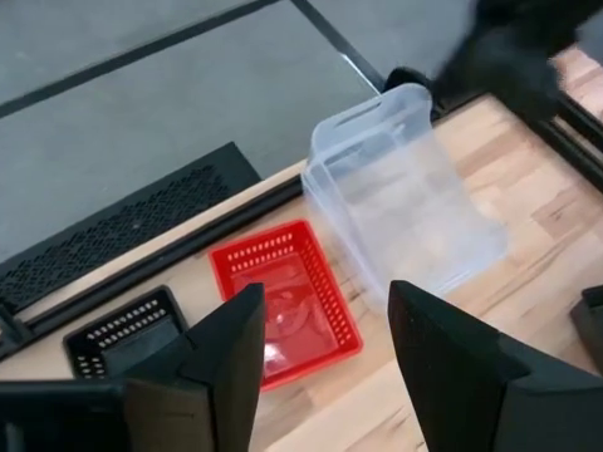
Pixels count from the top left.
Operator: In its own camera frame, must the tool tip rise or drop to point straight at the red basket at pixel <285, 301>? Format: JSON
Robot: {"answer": "down"}
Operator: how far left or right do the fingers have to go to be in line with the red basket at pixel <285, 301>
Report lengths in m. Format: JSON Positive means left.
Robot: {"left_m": 0.015}
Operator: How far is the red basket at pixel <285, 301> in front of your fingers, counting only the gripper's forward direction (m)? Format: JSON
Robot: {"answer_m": 0.314}
